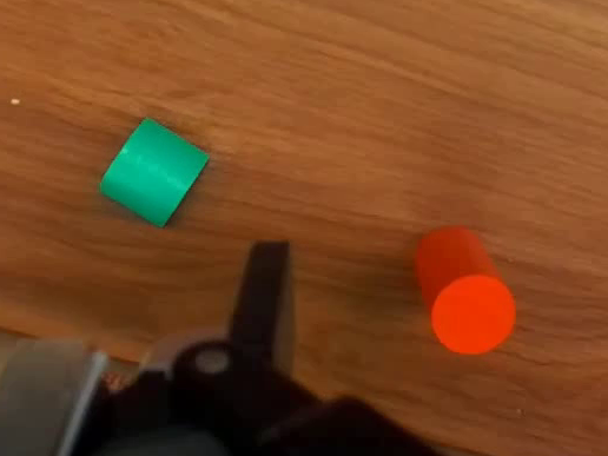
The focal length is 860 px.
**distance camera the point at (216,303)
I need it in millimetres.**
Approximately 377 mm.

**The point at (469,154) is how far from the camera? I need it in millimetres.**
354 mm or so.

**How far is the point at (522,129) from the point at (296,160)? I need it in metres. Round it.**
The distance is about 0.09 m.

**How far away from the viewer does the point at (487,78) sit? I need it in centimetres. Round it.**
Its depth is about 34 cm.

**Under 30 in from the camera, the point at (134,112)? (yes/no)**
Yes.

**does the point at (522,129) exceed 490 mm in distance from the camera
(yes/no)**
No.

